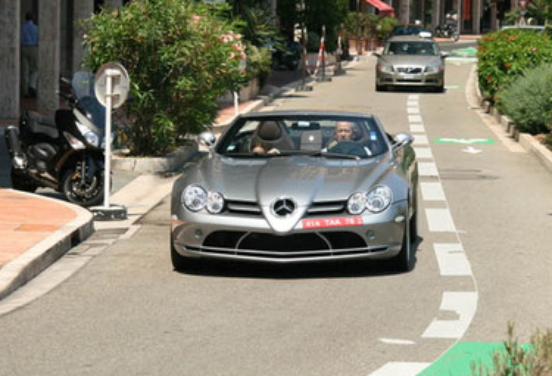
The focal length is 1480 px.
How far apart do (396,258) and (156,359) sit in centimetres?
384

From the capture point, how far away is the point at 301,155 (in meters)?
13.6

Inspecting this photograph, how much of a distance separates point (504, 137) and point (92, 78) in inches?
518

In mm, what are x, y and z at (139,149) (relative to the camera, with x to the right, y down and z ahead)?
(-1985, -556, 21583)

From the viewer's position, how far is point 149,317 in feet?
34.9

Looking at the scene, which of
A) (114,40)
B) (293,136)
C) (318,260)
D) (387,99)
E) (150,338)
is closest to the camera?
(150,338)

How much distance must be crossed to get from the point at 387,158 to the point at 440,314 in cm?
305

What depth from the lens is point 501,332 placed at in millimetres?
10045

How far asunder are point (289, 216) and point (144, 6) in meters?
10.1

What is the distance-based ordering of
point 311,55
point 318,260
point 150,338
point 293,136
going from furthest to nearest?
point 311,55 → point 293,136 → point 318,260 → point 150,338

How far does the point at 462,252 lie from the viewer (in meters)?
14.0

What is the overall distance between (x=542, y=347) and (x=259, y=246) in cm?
555

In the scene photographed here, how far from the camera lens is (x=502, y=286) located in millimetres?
12032

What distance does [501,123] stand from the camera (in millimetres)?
32320

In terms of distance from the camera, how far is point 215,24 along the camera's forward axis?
21856mm

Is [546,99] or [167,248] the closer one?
[167,248]

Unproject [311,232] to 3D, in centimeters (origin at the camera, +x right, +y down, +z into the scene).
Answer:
(29, 36, 1213)

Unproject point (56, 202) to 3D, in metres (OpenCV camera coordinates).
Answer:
(-2.43, 0.16, 16.51)

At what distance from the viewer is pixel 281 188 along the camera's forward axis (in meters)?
12.4

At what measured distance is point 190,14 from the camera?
855 inches

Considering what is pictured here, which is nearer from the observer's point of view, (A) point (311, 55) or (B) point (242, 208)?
(B) point (242, 208)

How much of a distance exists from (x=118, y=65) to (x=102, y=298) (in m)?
4.97

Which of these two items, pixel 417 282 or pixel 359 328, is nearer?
pixel 359 328
